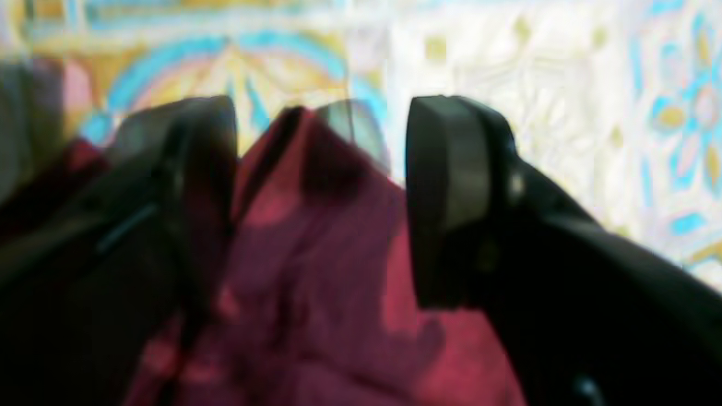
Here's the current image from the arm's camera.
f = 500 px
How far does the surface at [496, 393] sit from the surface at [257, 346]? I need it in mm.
Roughly 73 mm.
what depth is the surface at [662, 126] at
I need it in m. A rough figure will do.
Roughly 0.18 m.
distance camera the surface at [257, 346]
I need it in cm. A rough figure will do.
Roughly 12 cm.
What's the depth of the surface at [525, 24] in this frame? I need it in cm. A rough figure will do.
Roughly 15 cm.
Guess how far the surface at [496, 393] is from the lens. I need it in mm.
Roughly 152 mm.
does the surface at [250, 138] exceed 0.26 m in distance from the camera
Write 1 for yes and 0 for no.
0
